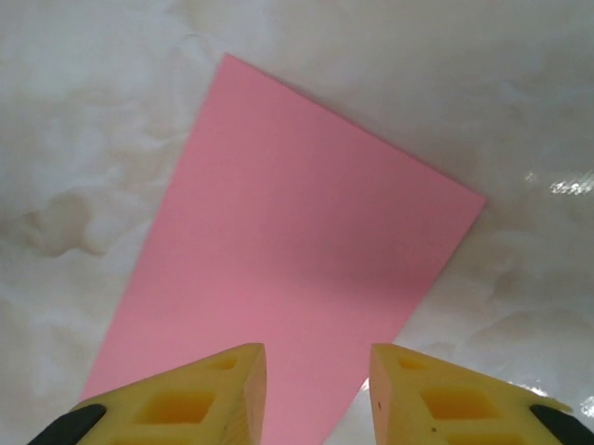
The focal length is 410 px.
Operator: What move do the gripper fingers need, in their own frame, to reach the paper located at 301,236 in mm? A rough figure will do.
Robot: left by 5 mm, up by 7 mm, forward by 47 mm
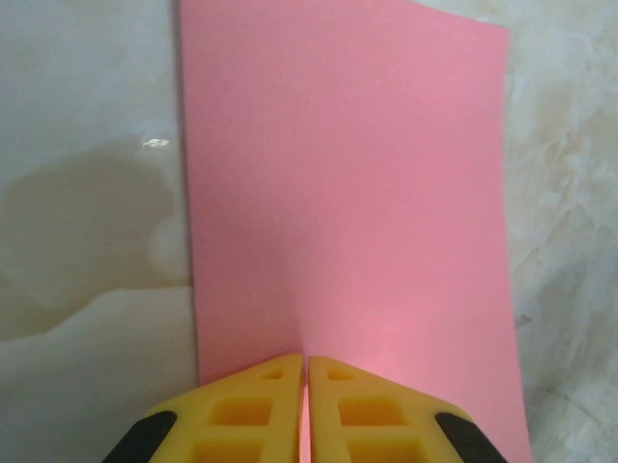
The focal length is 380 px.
Operator: What move do the gripper fingers need, in their own frame, to reach the paper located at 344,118?
(A) right by 8 mm, up by 58 mm, forward by 19 mm
(B) right by 8 mm, down by 58 mm, forward by 19 mm
Robot: A
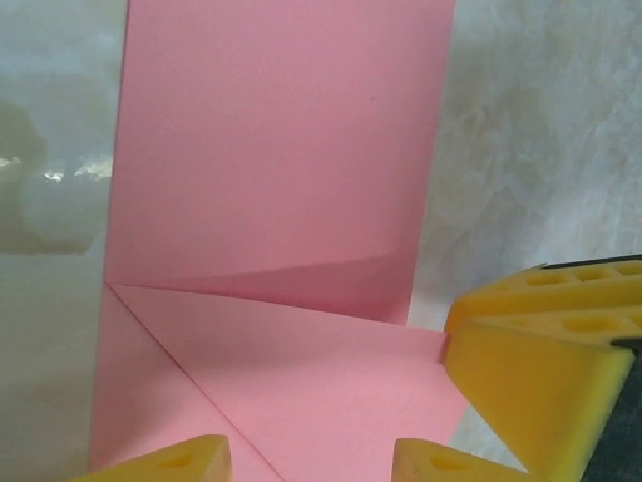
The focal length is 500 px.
Operator: What move do the gripper fingers need, in their own frame, to reach the paper located at 280,106?
(A) left by 8 mm, up by 59 mm, forward by 46 mm
(B) left by 8 mm, down by 59 mm, forward by 46 mm
Robot: A
